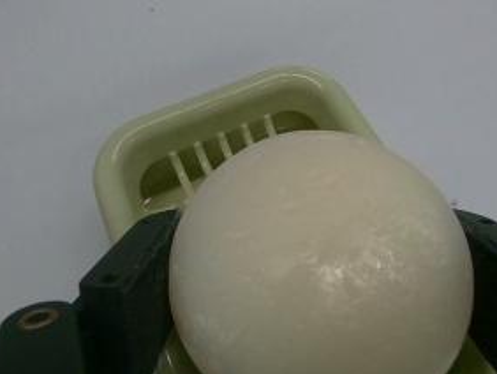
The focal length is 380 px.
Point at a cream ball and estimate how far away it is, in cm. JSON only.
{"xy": [321, 277], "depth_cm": 6.9}
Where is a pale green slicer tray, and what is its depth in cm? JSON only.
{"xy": [166, 149], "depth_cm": 12.7}
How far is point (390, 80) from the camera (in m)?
0.17
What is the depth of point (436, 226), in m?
0.08
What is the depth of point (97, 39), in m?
0.18
